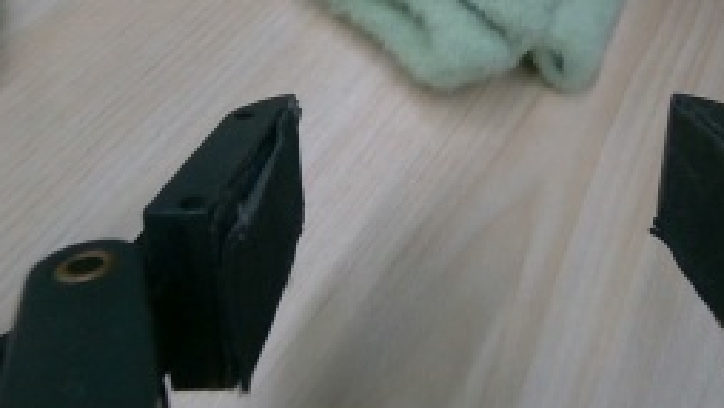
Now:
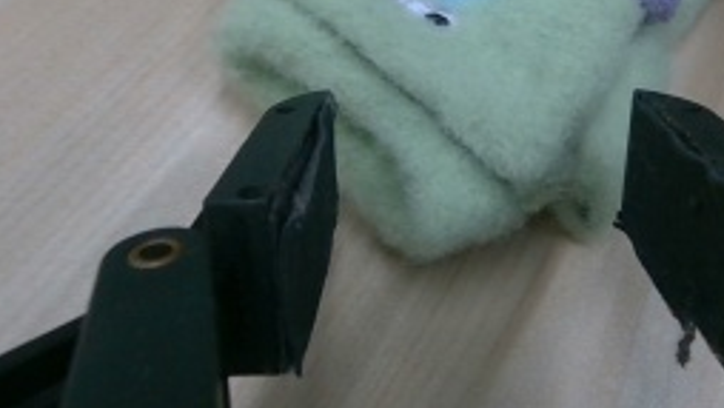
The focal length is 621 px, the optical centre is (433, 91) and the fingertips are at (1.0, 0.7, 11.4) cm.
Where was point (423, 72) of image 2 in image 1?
out of view
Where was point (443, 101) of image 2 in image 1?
out of view
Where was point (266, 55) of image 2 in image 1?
out of view
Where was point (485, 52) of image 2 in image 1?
out of view
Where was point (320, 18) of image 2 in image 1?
out of view
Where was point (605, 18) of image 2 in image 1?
out of view
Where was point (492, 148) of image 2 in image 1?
[490, 3]
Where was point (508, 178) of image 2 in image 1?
[502, 24]
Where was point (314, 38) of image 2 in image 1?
out of view
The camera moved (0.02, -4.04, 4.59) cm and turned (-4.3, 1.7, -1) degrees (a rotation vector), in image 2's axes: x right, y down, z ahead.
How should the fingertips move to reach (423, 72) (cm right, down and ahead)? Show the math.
Same point in image 1: out of view, so can't triangulate
Depth ≈ 10.8 cm
Right of the camera = (x - centre x) × depth / focal length = (423 - 433) × 10.8 / 621 = -0.2 cm
Down from the camera = (y - centre y) × depth / focal length = (72 - 91) × 10.8 / 621 = -0.3 cm
From the fingertips = (right, down, depth) - fingertips = (-0.2, -0.3, 10.8) - (1.0, 0.7, 11.4) = (-1.2, -1.0, -0.6) cm
Between the fingers? maybe
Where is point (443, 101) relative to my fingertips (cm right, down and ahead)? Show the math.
Same point in image 1: out of view, so can't triangulate
Depth ≈ 10.6 cm
Right of the camera = (x - centre x) × depth / focal length = (443 - 433) × 10.6 / 621 = 0.2 cm
Down from the camera = (y - centre y) × depth / focal length = (101 - 91) × 10.6 / 621 = 0.2 cm
From the fingertips = (right, down, depth) - fingertips = (0.2, 0.2, 10.6) - (1.0, 0.7, 11.4) = (-0.8, -0.5, -0.8) cm
Between the fingers? yes
